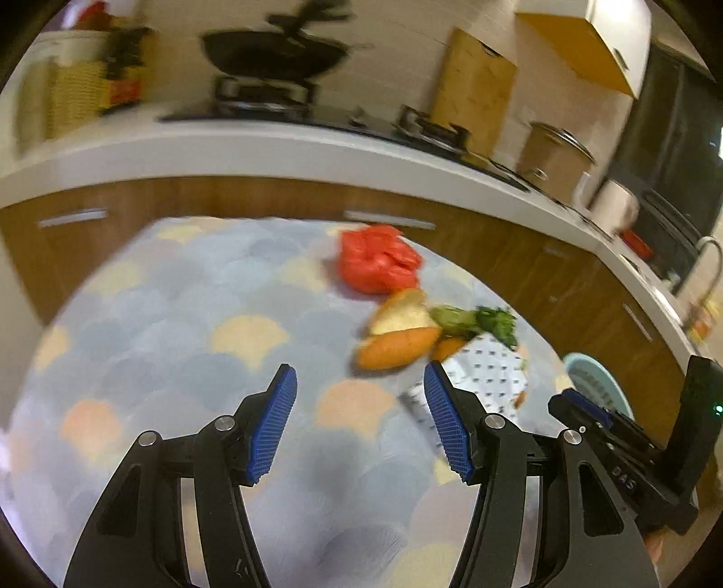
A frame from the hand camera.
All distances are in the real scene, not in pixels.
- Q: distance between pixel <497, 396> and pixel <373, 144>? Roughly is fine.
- approximately 33 cm
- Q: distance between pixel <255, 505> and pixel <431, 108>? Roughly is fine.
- approximately 103 cm
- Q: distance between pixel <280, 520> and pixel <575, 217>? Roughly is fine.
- approximately 100 cm
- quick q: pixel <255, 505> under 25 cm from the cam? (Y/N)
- Y
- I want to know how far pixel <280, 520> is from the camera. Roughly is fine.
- approximately 12 cm
